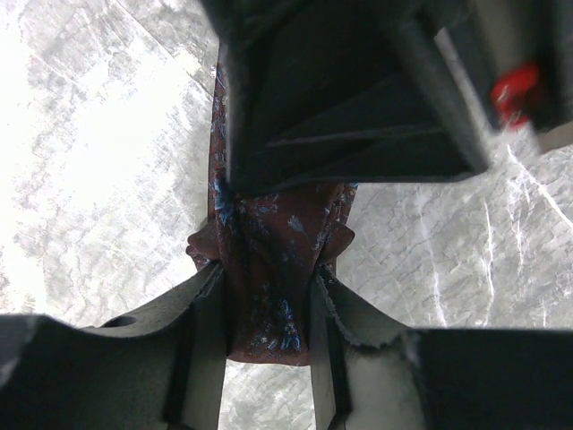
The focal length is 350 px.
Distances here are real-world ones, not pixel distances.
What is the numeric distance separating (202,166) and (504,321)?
0.181 meters

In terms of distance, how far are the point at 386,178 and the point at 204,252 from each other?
0.240ft

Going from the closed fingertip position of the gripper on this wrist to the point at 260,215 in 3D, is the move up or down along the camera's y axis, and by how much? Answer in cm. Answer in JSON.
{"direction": "up", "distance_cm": 1.8}

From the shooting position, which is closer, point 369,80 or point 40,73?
point 369,80

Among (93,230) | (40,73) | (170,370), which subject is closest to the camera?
(170,370)

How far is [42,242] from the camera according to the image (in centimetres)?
15.0

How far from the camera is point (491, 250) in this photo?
6.78 inches

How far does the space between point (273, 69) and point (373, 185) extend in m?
0.097

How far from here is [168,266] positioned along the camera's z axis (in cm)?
16.0

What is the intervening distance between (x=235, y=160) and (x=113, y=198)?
7.7 cm

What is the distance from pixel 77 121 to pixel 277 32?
0.107 metres

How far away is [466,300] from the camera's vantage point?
18.4 cm

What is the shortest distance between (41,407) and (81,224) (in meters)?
0.129

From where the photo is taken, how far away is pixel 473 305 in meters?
0.185

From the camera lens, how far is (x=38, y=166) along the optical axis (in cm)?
13.7

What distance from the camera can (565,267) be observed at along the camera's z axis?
180 mm

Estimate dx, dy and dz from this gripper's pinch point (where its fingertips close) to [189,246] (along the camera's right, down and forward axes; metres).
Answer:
(-0.035, -0.005, 0.002)

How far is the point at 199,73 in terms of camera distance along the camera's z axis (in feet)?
0.424

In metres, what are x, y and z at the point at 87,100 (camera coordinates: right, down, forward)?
(-0.074, -0.043, 0.129)

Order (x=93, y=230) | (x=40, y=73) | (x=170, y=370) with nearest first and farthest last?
(x=170, y=370) → (x=40, y=73) → (x=93, y=230)

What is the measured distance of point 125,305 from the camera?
0.547 ft

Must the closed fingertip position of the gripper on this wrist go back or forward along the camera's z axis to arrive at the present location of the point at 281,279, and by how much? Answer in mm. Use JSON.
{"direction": "back", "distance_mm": 20}

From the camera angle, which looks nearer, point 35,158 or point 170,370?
point 170,370

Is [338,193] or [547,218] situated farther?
[547,218]

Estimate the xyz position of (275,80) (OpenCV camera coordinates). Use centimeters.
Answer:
(-0.2, -2.7, 6.9)

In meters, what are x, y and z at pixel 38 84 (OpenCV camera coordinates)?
(-0.090, -0.048, 0.126)

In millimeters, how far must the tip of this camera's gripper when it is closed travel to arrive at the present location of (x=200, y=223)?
35
